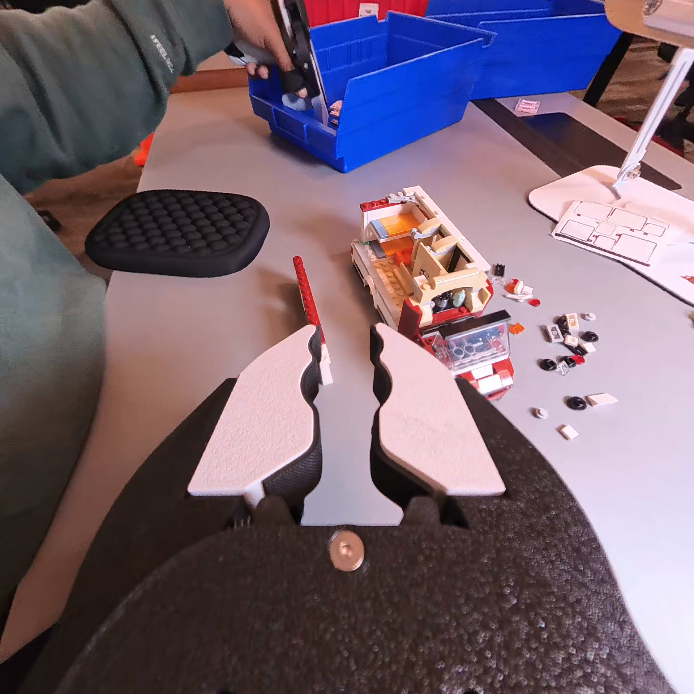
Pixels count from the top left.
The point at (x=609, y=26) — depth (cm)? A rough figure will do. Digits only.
48
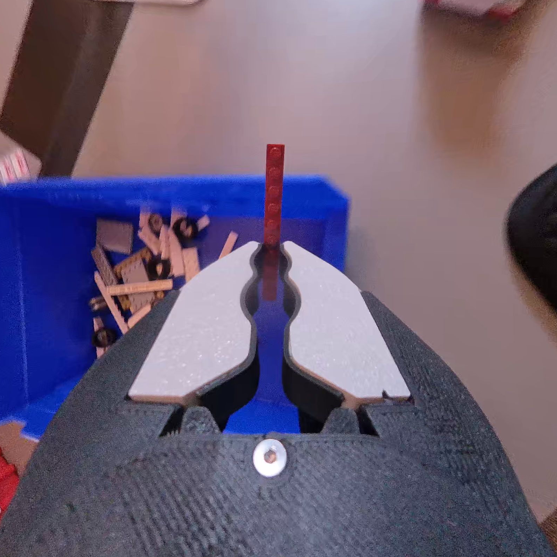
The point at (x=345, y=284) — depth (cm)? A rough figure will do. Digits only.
10
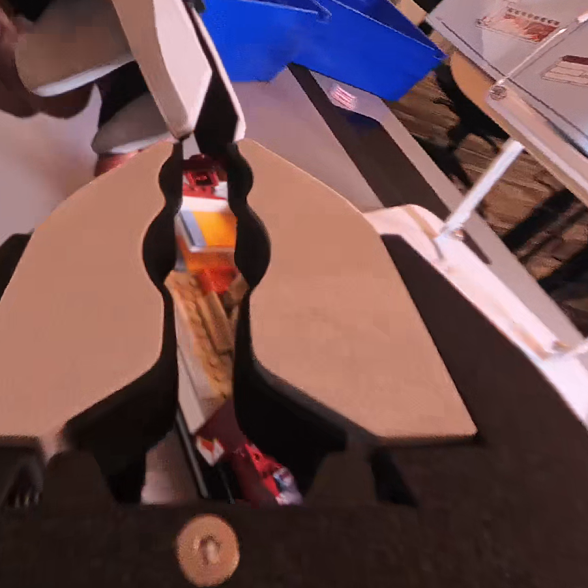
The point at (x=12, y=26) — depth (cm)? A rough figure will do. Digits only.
17
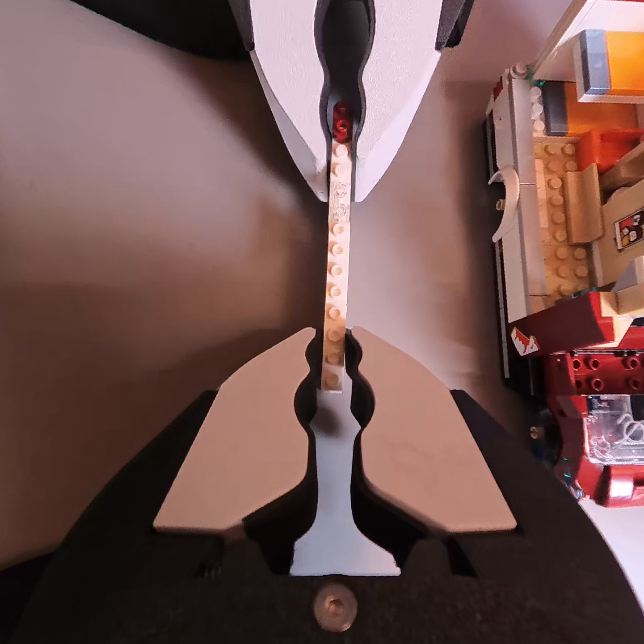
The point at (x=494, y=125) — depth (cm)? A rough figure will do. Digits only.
18
